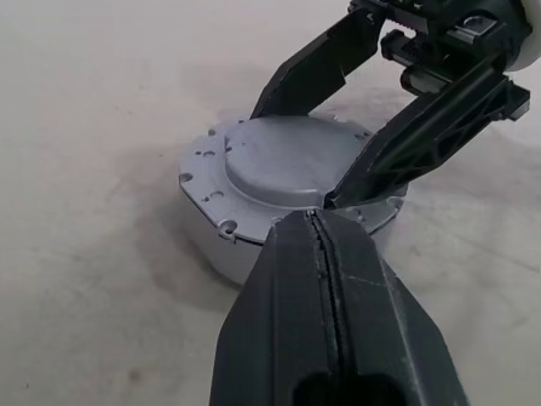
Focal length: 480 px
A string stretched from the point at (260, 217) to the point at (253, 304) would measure 9.8 cm.
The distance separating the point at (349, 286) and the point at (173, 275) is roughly 12.7 cm.
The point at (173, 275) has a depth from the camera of 18.5 cm.
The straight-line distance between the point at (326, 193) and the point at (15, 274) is 11.9 cm.
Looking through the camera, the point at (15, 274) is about 17.9 cm away.
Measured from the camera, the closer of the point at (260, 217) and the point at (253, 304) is the point at (253, 304).
